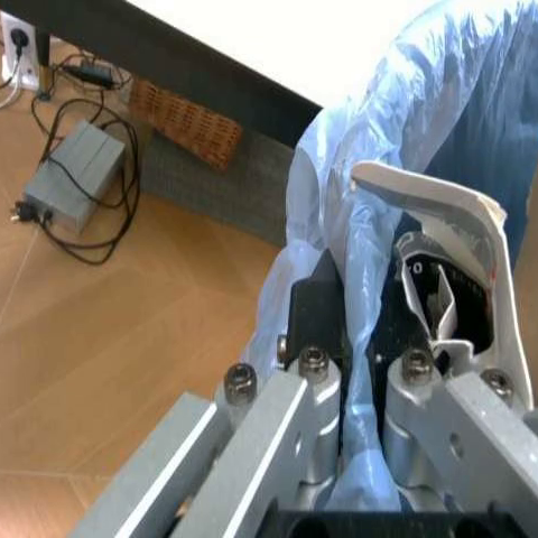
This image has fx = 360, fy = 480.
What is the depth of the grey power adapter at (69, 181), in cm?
89.6
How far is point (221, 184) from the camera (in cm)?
107.5
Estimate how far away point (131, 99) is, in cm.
95.2
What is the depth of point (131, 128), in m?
1.138
